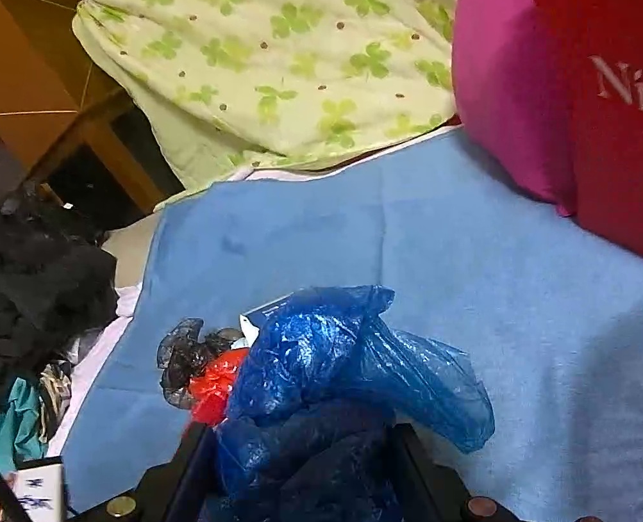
Along the viewing direction, how far away is pixel <536, 520>?
a) 82 cm
b) 18 cm
c) 38 cm
b) 18 cm
Which has the lower depth value, pixel <477, 47> or pixel <419, 199>?
a) pixel <477, 47>
b) pixel <419, 199>
a) pixel <477, 47>
Estimate the camera's range to pixel <477, 86>.
a) 21 cm
b) 43 cm
b) 43 cm
Give the depth of pixel <202, 375> relative to the camera.
a) 60 cm
b) 94 cm
c) 24 cm
d) 38 cm
d) 38 cm
